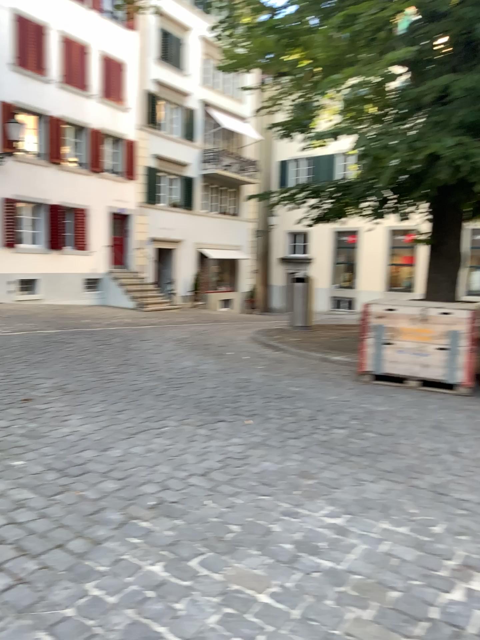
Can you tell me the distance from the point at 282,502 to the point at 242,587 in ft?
2.63

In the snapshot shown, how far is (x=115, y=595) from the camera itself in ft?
6.52

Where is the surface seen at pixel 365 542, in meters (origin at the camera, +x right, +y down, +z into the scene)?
(0.59, 1.07, 2.48)

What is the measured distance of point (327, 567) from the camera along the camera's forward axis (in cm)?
225

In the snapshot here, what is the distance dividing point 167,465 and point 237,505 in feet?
2.19

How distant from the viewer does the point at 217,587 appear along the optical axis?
207cm

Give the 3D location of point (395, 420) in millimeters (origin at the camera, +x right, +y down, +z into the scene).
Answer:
(1351, 927, 4602)

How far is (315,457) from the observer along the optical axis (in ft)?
11.7

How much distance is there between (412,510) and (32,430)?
263 centimetres

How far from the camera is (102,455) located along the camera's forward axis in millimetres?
3408

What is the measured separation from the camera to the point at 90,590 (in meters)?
2.01

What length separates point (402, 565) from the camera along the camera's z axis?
2.31 metres

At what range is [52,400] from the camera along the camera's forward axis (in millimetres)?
4617

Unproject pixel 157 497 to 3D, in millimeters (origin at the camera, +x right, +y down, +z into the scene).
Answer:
(-434, 983, 2830)

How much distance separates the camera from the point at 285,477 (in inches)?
126
